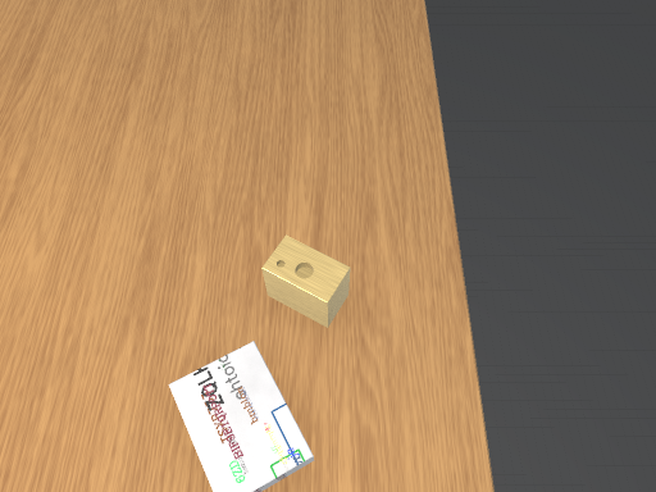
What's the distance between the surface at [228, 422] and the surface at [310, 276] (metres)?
0.16m
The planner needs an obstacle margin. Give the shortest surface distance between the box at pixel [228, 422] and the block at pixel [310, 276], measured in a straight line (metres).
0.06m
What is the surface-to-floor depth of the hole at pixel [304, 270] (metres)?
0.01m
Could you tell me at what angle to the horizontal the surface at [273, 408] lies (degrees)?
0 deg
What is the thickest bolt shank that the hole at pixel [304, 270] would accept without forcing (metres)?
0.02m
